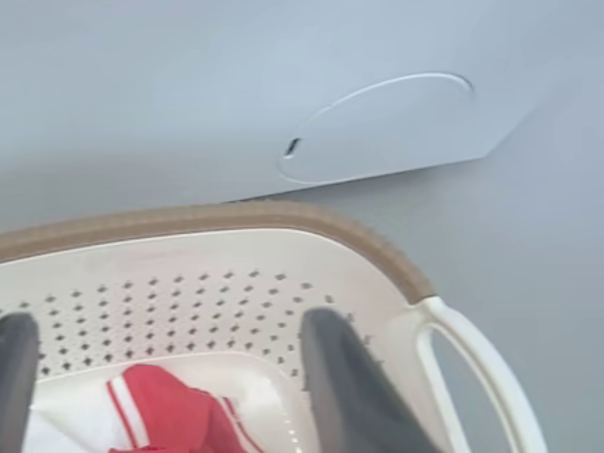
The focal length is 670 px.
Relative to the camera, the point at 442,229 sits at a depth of 51.6 centimeters.
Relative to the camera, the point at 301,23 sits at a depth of 30.2 centimeters.
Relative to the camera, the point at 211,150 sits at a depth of 37.1 centimeters.
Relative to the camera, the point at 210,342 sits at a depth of 39.3 centimeters.
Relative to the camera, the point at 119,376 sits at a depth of 39.0 centimeters.
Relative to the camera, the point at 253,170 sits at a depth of 40.7 centimeters.
